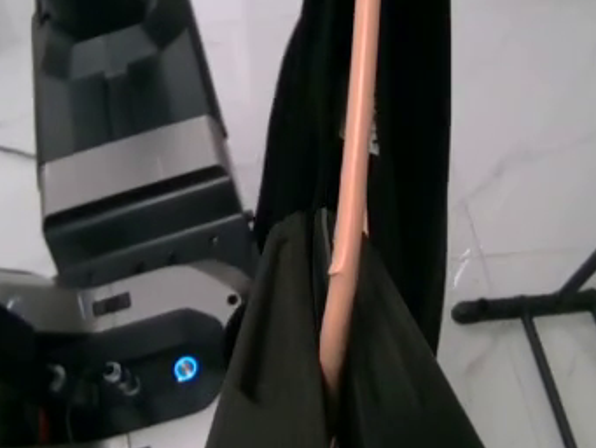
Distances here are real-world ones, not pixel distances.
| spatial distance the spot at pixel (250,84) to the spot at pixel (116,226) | 108 cm. |
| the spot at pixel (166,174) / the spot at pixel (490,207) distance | 99 cm. |
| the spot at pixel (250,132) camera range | 134 cm. |
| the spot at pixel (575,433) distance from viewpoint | 100 cm. |
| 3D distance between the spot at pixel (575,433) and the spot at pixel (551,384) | 9 cm. |
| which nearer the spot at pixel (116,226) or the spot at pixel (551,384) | The spot at pixel (116,226). |
